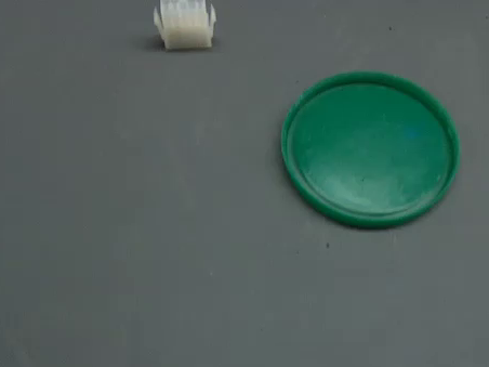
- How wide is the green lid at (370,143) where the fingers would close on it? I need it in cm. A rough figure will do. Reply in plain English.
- In reality, the green lid at (370,143) is 8 cm wide.
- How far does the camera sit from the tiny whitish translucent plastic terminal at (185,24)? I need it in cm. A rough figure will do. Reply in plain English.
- The distance from the camera to the tiny whitish translucent plastic terminal at (185,24) is 33 cm.
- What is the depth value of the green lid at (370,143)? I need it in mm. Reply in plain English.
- The distance from the camera to the green lid at (370,143) is 319 mm.
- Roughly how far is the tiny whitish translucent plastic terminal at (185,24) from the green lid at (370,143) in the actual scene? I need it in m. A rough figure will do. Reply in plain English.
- Measured in 3D, the distance from the tiny whitish translucent plastic terminal at (185,24) to the green lid at (370,143) is 0.11 m.
